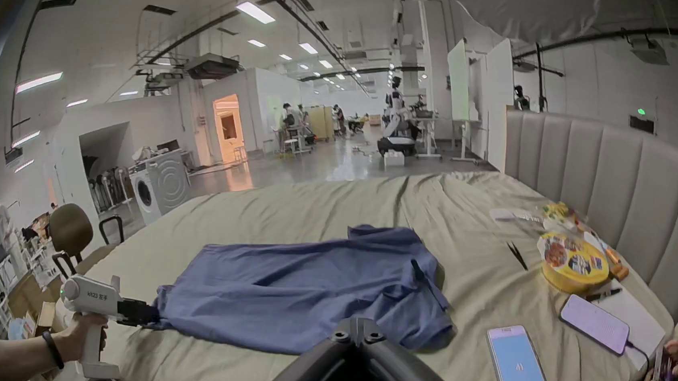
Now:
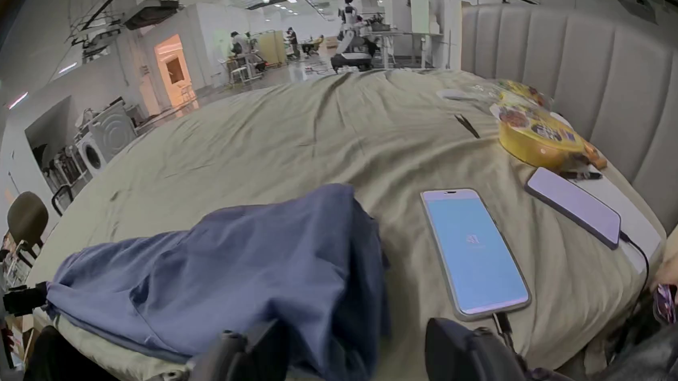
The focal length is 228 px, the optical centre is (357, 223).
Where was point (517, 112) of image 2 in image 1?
[558, 244]
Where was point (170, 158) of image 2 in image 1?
[249, 247]
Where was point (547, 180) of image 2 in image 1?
[576, 308]
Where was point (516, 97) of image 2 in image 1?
[558, 224]
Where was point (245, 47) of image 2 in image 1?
[297, 119]
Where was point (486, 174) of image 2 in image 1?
[531, 308]
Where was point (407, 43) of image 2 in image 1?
[448, 127]
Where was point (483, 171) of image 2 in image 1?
[529, 306]
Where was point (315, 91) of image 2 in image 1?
[383, 200]
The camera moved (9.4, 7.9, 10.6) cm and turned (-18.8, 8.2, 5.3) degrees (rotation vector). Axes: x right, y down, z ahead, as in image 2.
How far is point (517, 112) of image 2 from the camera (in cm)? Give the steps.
In image 1: (558, 244)
Lens distortion: too large to triangulate
Depth ≈ 32.4 cm
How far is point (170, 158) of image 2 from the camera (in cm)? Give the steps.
In image 1: (249, 247)
Lens distortion: too large to triangulate
Depth ≈ 44.7 cm
